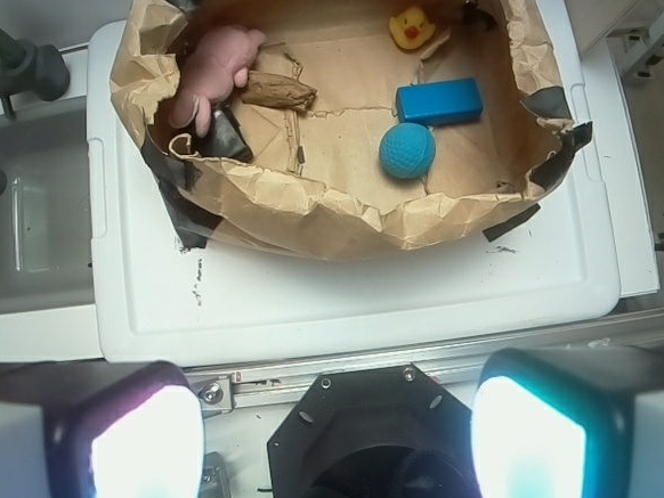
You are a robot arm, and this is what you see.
Question: depth from camera for the point at (249,269)
I need it in cm. Leave out the unit.
Answer: 29.0

Question: What's the camera depth reading for the point at (460,131), in cm? Leave out the unit.
Answer: 29.8

Question: What's the camera's distance to the point at (333,270), in cm? Leave out the unit.
Answer: 28.9

Question: i need the depth for the point at (318,280)
I need it in cm. Leave out the unit.
Answer: 28.9

Question: Could you estimate how far the point at (552,303) is from the camera, in cm? Leave out the unit.
Answer: 28.6

Question: How far is it from the point at (333,270) over to the point at (460,131), in cm? Leave out the unit.
Answer: 14.9

Question: In the actual world, the point at (552,303) is how far from the point at (318,280), in cm? Leave out the unit.
Answer: 18.1

